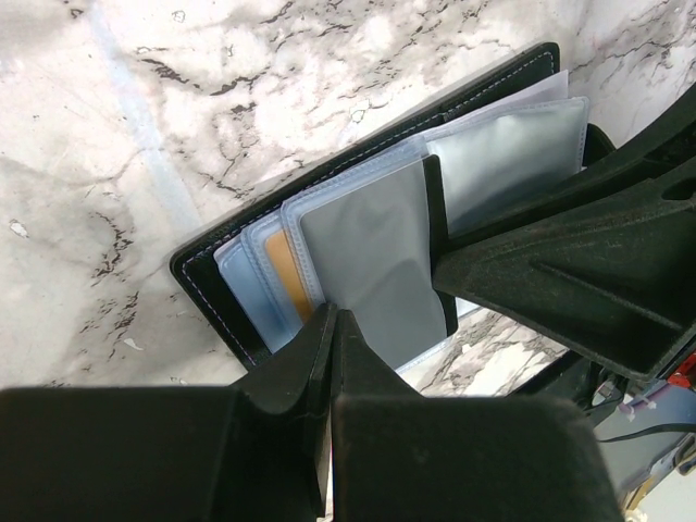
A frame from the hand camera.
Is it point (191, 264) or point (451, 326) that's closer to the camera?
Point (191, 264).

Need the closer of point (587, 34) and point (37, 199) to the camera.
Point (37, 199).

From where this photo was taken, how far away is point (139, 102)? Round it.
10cm.

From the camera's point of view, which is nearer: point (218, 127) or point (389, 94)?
Point (218, 127).

